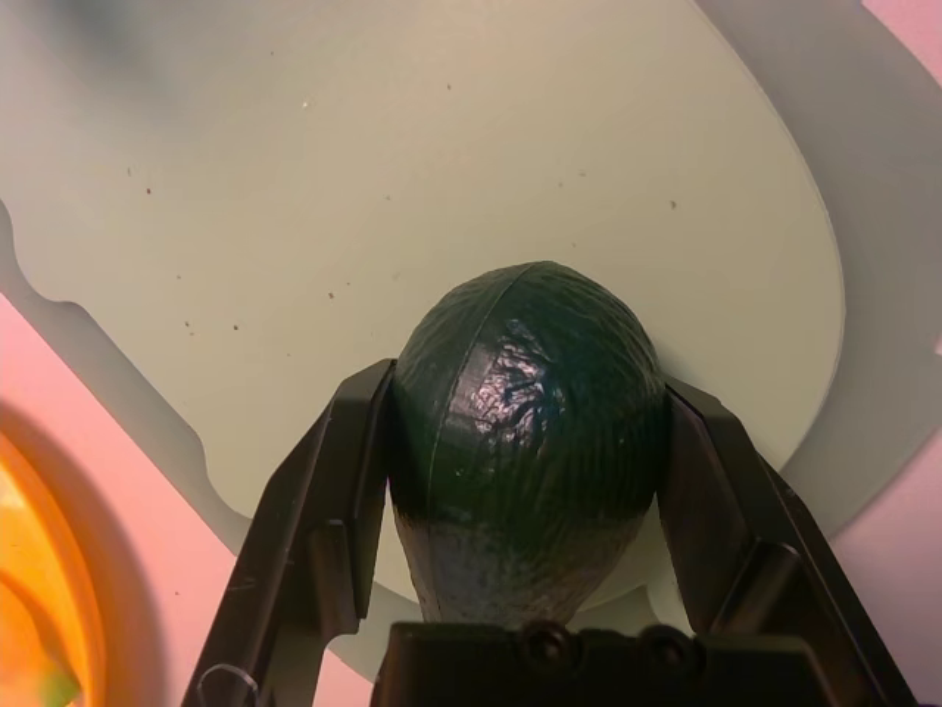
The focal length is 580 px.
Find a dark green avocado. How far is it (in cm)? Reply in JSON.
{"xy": [532, 396], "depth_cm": 9.6}
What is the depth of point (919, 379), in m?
0.12
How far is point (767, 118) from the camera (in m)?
0.12
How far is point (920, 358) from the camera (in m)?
0.12
